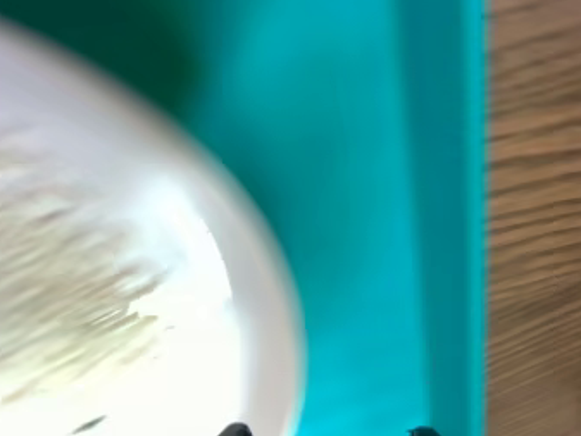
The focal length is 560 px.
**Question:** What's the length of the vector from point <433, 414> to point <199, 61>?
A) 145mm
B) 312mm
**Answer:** A)

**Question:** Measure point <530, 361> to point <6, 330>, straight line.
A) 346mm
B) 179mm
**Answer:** B)

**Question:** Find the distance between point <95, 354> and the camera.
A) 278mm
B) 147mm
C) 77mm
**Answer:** B)

